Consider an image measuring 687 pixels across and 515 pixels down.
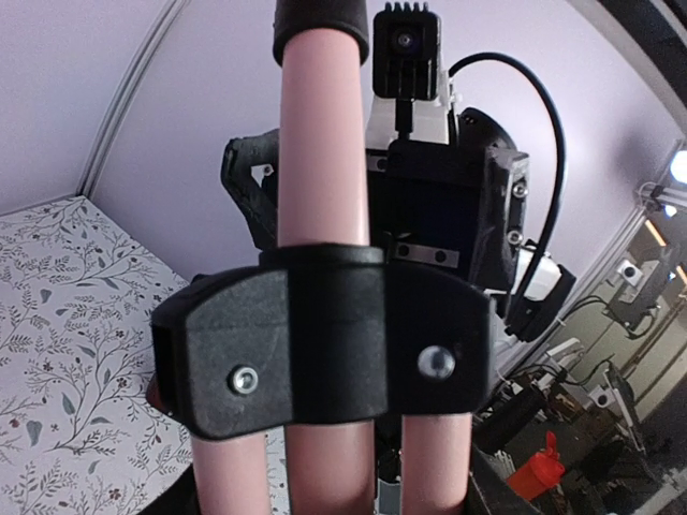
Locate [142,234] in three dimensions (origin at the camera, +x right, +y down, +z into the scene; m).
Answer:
(-0.438, -0.040, 0.729)

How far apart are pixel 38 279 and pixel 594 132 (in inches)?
40.43

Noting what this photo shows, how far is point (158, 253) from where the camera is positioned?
2.415ft

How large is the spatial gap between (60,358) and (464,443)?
0.51 m

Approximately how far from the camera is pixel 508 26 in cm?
55.2

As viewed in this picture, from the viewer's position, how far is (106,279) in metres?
0.54

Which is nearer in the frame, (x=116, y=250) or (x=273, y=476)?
(x=273, y=476)

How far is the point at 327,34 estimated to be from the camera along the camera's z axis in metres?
0.07

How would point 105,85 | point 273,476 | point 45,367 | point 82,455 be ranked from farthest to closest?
point 105,85 > point 273,476 > point 45,367 > point 82,455

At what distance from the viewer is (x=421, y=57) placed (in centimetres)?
16.6

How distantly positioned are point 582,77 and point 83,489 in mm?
1003

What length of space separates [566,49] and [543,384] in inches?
29.07

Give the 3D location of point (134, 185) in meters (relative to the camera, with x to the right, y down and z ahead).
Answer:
(-0.445, -0.146, 0.699)

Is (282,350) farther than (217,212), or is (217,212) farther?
(217,212)

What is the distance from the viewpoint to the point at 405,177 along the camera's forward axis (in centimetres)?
17.7

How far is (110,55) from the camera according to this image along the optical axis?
0.52m

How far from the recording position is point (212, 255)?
727 millimetres

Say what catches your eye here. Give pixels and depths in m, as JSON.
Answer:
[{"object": "black leg collar", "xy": [321, 322], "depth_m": 0.055}]
